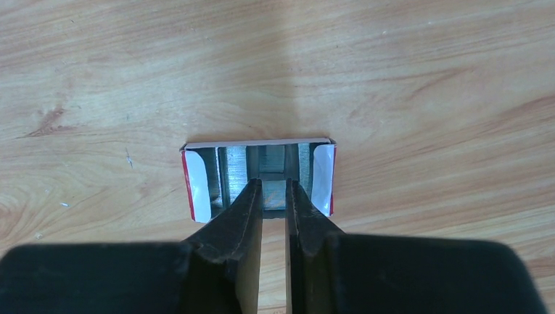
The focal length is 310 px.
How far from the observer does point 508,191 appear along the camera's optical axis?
0.524 feet

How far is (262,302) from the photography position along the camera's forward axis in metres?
0.187

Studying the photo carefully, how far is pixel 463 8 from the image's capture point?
12.7 cm

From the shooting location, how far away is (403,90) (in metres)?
0.139

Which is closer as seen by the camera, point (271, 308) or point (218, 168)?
point (218, 168)

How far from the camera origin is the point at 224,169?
0.147 metres

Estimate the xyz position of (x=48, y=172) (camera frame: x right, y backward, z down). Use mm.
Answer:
(-115, -153, 8)

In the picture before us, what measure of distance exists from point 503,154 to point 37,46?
0.219 metres

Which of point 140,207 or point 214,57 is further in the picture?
point 140,207

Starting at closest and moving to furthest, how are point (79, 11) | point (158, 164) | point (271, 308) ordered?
point (79, 11) → point (158, 164) → point (271, 308)

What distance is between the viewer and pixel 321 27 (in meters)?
0.129

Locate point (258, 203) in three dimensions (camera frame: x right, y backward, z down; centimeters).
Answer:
(-0.7, -11.8, 1.8)

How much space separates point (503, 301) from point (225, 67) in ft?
0.409

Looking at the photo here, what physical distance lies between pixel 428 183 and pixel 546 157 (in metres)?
0.057

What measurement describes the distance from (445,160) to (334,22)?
8.6 centimetres

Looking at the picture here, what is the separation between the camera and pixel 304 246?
0.242 ft

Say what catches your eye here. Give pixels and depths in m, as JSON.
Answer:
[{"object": "staples", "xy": [236, 167], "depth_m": 0.147}, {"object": "small open tray", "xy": [199, 186], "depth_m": 0.147}]

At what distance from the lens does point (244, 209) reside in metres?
0.105
